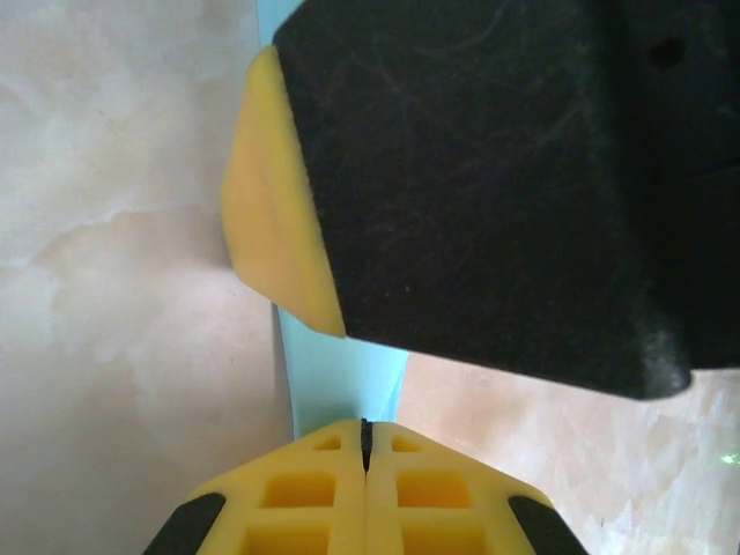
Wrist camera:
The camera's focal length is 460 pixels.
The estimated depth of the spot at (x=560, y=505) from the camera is 13.1 centimetres.
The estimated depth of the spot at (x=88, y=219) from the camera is 7.6 centimetres.
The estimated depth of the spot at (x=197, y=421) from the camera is 8.1 centimetres.
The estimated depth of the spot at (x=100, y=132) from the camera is 7.8 centimetres.
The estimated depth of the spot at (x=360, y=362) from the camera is 9.7 centimetres.
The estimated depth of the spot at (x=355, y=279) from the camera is 5.2 centimetres.
